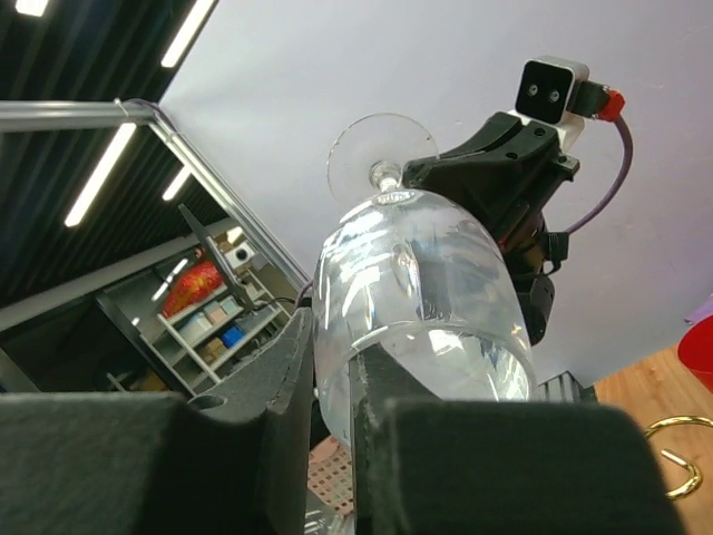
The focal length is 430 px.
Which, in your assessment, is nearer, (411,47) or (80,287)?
(411,47)

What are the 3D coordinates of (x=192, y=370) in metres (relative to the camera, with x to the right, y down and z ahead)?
(-1.545, 1.017, 4.144)

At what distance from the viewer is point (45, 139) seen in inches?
97.75

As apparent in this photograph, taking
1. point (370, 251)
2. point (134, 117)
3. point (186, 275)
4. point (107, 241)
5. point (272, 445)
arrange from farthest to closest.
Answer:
point (186, 275)
point (107, 241)
point (134, 117)
point (370, 251)
point (272, 445)

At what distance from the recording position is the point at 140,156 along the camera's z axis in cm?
334.2

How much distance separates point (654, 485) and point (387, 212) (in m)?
0.126

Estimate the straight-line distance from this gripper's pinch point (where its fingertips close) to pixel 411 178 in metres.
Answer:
0.133

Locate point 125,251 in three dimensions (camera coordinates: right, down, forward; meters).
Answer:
(-2.294, -0.133, 4.336)

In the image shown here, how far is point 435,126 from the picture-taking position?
2.395ft

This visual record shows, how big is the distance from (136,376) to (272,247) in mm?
3898

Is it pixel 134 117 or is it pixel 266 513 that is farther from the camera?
pixel 134 117

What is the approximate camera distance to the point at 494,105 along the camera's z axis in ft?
2.258

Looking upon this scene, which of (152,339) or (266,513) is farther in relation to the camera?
(152,339)

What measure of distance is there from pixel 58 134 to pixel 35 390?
2391mm

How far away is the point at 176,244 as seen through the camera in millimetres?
4724

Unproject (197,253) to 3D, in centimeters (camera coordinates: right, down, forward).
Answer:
(-171.8, -12.2, 478.4)

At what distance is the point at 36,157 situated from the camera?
2.545 meters

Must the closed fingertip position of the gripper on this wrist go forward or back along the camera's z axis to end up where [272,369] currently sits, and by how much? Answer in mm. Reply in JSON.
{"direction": "back", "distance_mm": 56}

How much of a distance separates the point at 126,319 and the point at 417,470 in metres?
4.700

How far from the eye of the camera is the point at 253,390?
0.263ft

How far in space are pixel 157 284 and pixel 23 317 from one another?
1.134 m

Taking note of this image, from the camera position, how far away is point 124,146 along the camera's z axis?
301.5 centimetres

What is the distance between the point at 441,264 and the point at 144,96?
10.303 ft

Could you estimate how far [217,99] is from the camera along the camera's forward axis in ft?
2.785

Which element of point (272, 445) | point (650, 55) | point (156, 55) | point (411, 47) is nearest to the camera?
point (272, 445)

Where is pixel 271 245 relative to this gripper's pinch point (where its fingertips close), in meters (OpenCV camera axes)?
(-0.164, -0.059, 0.753)

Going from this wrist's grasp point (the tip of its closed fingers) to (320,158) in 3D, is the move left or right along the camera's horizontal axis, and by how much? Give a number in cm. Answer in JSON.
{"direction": "left", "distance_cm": 5.6}
